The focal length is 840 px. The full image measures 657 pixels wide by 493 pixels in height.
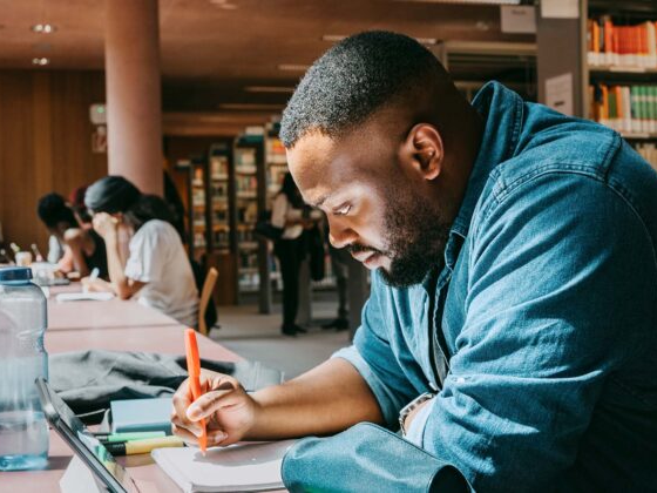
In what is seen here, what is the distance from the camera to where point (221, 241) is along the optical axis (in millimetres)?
11463

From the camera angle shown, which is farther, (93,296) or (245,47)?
(245,47)

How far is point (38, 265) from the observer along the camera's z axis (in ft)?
18.9

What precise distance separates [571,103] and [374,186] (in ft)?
14.1

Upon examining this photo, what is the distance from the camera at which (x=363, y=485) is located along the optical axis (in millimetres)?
830

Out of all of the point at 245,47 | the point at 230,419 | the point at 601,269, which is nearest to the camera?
the point at 601,269

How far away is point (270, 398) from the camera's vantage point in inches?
51.5

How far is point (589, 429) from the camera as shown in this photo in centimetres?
87

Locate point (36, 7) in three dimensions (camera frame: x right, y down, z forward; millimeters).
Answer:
(-2906, -2381, 8412)

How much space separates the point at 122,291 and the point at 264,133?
612 cm

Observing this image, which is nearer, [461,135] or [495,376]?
[495,376]

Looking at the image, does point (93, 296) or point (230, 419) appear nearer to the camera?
point (230, 419)

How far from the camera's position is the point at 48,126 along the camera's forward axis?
11.4 m

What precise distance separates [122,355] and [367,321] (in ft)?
1.92

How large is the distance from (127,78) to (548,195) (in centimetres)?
651

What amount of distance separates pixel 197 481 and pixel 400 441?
0.30 m

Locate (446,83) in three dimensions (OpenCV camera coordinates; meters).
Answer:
(0.15, -0.21, 1.08)

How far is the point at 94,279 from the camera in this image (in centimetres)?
455

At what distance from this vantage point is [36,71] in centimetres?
1138

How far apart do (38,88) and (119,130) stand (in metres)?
5.02

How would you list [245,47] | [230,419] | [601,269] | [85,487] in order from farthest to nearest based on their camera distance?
[245,47] > [230,419] > [85,487] > [601,269]

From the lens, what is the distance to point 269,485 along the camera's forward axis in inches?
40.7

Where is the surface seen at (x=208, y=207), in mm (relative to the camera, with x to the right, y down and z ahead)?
(-1651, -540, 11530)
